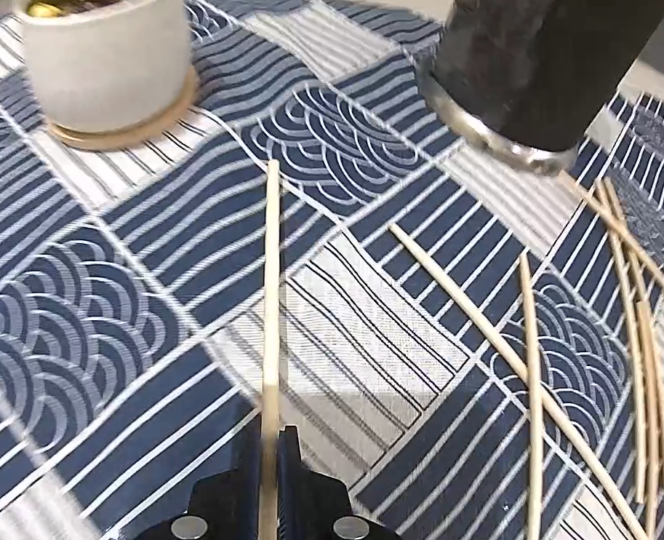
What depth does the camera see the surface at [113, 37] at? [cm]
14.2
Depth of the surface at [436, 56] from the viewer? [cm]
24.6
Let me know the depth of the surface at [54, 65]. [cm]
14.2
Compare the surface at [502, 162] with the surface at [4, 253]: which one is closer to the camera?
surface at [4, 253]
